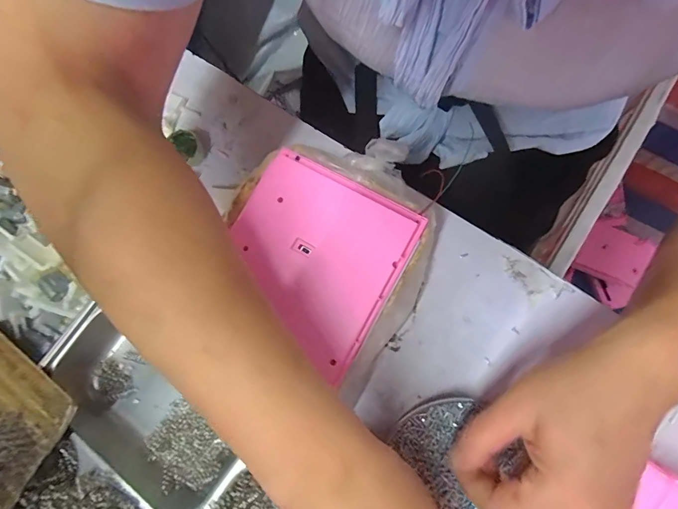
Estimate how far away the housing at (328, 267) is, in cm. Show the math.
Opposite edges: (426, 216), (332, 384)
True span ≈ 14.4 cm
Span in pixels = √((426 − 332)² + (384 − 216)²) = 193 px
Focal length ≈ 380 px
Distance = focal length × true span ÷ span in pixels = 380 × 14.4 ÷ 193 = 28.4 cm
